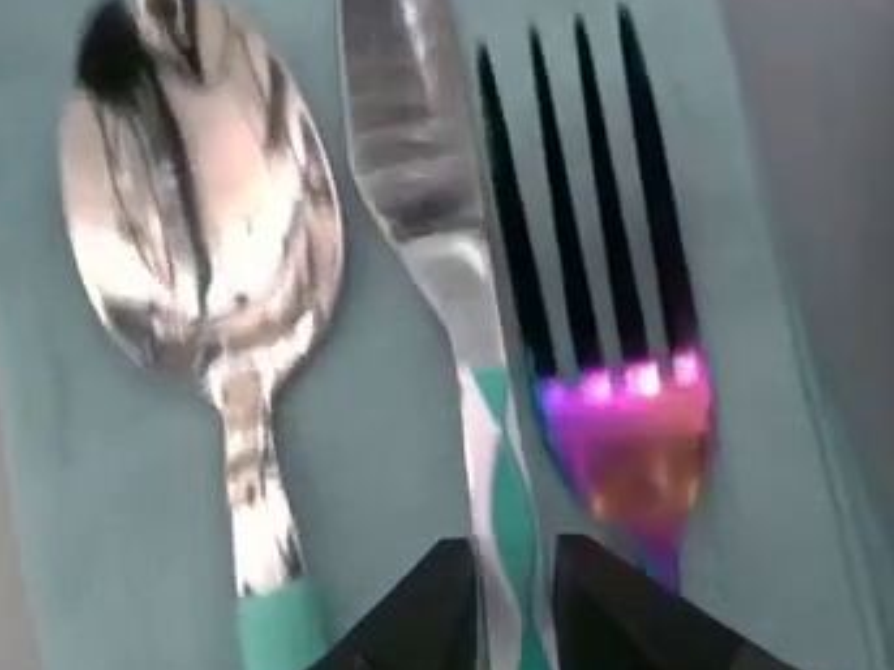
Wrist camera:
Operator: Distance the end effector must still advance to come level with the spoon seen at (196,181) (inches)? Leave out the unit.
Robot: 1.3
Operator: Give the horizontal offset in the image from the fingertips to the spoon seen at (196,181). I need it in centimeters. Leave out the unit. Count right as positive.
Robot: -4.7
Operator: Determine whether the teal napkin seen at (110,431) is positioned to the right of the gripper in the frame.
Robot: no
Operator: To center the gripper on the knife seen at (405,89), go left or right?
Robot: left
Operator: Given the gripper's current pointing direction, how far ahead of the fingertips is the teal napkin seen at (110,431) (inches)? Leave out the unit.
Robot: 0.9
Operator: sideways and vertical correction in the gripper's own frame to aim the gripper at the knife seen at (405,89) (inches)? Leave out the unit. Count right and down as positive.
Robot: -0.6, -2.4
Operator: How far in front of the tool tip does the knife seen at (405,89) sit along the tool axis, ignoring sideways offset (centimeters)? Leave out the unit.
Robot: 4.3
